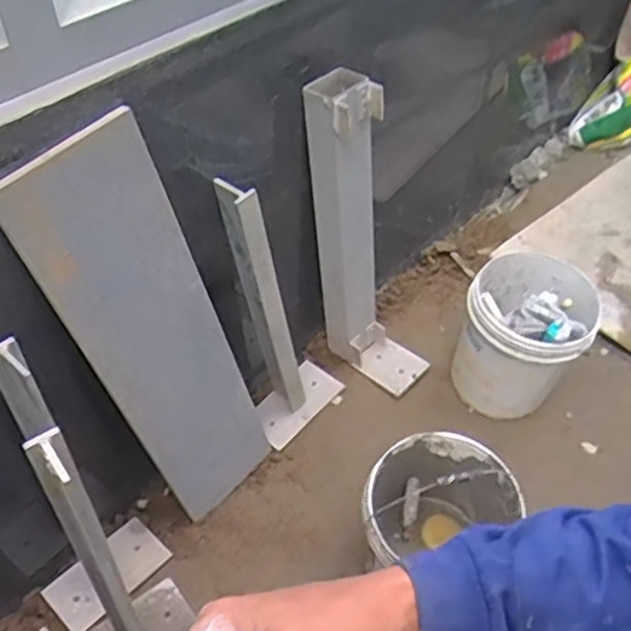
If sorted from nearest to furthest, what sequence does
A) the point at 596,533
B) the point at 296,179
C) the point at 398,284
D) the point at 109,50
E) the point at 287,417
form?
the point at 596,533, the point at 109,50, the point at 296,179, the point at 287,417, the point at 398,284

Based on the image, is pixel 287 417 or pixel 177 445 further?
pixel 287 417

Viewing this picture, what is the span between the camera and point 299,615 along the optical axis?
1.051 feet

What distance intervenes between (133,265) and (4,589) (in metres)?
0.778

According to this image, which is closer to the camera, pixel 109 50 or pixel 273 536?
pixel 109 50

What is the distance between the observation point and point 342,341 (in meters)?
1.835

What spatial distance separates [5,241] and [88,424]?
2.065 ft

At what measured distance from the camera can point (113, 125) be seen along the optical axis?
104.6 cm

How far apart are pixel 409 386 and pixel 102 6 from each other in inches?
46.56

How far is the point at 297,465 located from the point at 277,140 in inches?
30.80

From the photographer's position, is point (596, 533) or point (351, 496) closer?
point (596, 533)

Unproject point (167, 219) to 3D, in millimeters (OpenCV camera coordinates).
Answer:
(-255, -166, 1179)

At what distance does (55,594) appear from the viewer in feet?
4.776

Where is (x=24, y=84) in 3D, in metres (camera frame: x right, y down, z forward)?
(-0.402, -0.320, 0.946)

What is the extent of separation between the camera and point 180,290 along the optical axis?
125.6 centimetres

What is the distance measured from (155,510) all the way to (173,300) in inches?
23.58

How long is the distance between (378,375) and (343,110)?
2.489 ft

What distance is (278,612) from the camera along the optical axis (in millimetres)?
324

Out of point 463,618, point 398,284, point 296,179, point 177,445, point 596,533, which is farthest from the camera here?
point 398,284

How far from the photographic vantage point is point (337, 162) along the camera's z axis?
1469 millimetres

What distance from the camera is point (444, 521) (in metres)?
1.506

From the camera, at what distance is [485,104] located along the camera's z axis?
2.107m

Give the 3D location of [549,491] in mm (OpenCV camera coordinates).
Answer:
(626, 471, 1835)
